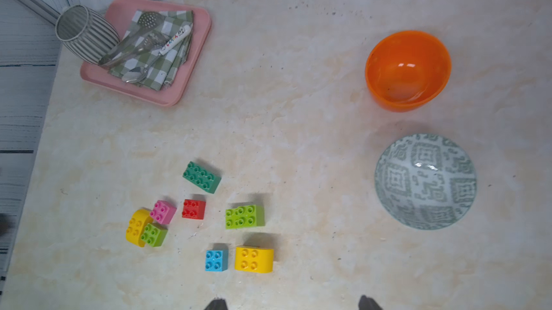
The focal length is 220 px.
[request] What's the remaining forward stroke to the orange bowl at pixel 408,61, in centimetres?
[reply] ~30.3cm.
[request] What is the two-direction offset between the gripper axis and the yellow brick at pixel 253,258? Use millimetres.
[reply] Left by 62mm / down by 156mm.
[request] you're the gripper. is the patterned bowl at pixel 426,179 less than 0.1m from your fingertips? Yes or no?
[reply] No.
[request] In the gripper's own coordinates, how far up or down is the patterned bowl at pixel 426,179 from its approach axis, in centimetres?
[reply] Down by 4.8cm.
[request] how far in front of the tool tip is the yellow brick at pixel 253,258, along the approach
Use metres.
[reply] ~0.179m.
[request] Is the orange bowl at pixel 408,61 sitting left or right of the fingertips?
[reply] Right.
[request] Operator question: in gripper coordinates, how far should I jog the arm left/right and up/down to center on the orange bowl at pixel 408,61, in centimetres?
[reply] Right by 16.9cm / up by 9.0cm.
